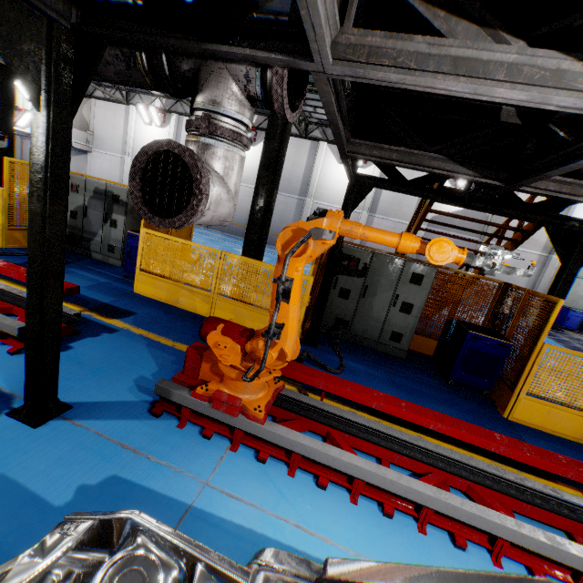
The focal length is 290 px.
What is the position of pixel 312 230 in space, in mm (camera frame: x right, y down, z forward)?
(178, -510, 2420)

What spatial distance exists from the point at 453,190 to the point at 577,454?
4934 mm

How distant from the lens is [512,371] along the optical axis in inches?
213

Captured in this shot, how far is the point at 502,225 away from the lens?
20.4 feet

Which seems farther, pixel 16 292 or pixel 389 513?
pixel 16 292

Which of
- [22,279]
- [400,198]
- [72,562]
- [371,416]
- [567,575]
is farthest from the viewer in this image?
[400,198]

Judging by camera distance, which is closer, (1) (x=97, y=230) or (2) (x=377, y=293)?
(2) (x=377, y=293)

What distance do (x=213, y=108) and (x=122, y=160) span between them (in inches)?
1106

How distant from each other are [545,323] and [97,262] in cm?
1048

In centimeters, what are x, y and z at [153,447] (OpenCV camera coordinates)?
(-137, 155, 289)

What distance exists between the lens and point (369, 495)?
286 cm

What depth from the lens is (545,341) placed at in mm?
12836

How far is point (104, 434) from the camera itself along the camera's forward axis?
2.89m

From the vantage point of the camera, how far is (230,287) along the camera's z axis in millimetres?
6137

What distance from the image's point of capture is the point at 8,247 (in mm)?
7613

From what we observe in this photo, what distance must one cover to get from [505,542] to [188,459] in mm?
2974

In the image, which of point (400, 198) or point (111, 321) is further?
point (400, 198)

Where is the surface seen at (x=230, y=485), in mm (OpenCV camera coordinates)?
(-561, 1794, 2701)

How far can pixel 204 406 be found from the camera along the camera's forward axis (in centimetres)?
312

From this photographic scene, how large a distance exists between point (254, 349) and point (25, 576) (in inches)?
82.1

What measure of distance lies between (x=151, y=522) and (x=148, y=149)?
2.12 meters

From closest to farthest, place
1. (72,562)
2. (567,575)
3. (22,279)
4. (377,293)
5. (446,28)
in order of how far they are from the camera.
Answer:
(72,562)
(446,28)
(567,575)
(22,279)
(377,293)

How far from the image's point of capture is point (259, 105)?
89.0 inches
